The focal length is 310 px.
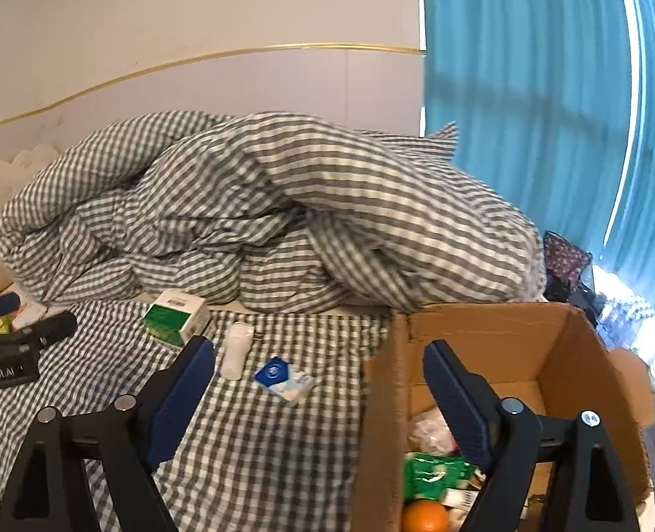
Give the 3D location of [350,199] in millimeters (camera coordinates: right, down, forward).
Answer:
(28, -80, 364)

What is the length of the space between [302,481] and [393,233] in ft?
1.027

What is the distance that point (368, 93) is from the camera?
1.144 meters

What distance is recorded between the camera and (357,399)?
0.400 meters

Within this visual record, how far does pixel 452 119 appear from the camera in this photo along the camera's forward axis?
1.239 m

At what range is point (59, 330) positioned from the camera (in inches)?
5.49

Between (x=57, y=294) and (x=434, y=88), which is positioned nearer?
(x=57, y=294)

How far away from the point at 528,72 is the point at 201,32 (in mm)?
1564

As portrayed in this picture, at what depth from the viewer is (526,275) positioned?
0.343 metres

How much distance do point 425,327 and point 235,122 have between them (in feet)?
1.316

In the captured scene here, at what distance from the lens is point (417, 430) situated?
1.051ft

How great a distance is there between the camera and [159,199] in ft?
1.540

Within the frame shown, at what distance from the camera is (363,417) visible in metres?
0.375

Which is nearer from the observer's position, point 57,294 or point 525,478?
point 525,478

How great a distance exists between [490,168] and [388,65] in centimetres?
73.2

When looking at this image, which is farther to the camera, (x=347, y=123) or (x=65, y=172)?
(x=347, y=123)

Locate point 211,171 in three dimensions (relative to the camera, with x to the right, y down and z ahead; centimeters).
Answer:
(-18.5, -15.0, 45.0)

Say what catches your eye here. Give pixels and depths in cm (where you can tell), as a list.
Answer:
- green packet (435,471): 26.3 cm
- open brown cardboard box (509,347): 35.0 cm
- orange fruit (425,523)
